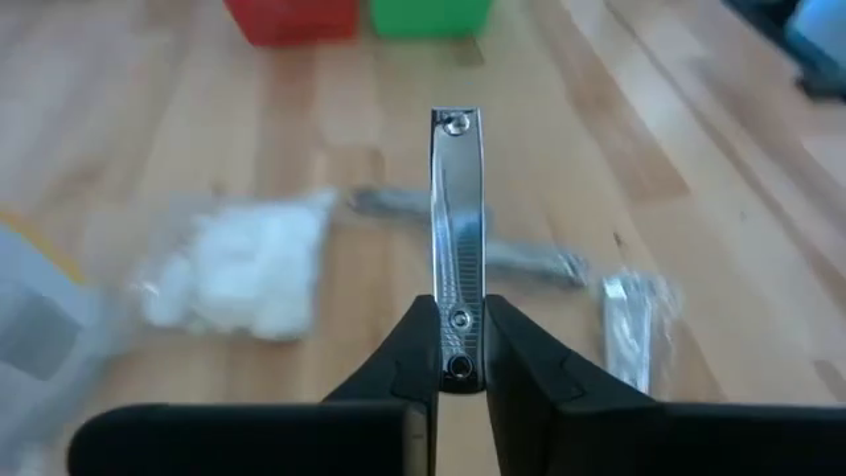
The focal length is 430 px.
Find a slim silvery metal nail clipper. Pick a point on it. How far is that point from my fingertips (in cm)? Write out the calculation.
Where the fingertips would meet: pixel (465, 317), depth ≈ 11.0 cm
Slim silvery metal nail clipper: pixel (456, 225), depth ≈ 11.2 cm
Ahead = object depth - fingertip depth = 11.2 - 11.0 = 0.2 cm
Right of the fingertips ≈ -0.2 cm
Down from the fingertips ≈ -2.3 cm
Distance = √(ahead² + right² + down²) = √(0.2² + (-0.2)² + (-2.3)²) = 2.3 cm
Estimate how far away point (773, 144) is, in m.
0.271
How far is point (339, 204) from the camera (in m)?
0.249
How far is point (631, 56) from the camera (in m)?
0.337
